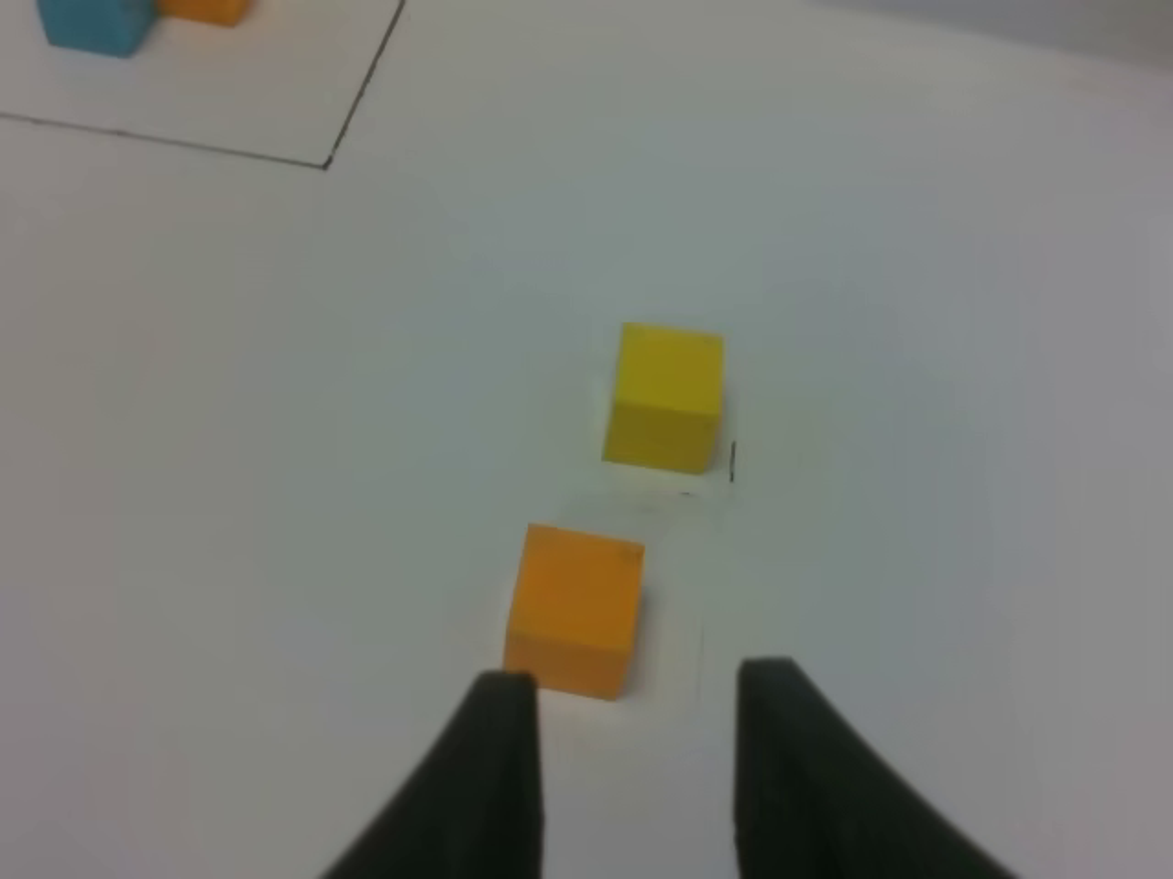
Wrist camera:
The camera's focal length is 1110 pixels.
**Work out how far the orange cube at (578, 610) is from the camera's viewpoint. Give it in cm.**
35.3 cm

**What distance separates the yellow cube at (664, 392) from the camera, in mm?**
411 mm

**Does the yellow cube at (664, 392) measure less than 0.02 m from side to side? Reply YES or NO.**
NO

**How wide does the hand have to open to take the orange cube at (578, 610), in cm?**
4.0 cm

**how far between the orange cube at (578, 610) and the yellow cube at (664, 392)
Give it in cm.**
9.7 cm

